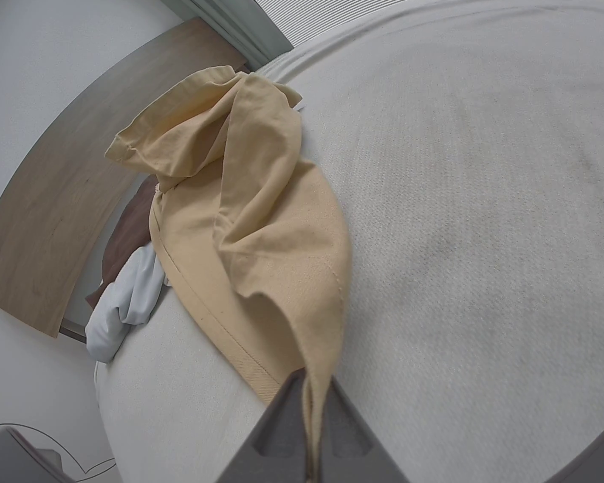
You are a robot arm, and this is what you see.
farther of the spot at <175, 246> and the spot at <406, 371> - the spot at <175, 246>
depth reading for the spot at <369, 94> - 8 inches
distance the spot at <498, 364> to the spot at <175, 246> - 10 inches
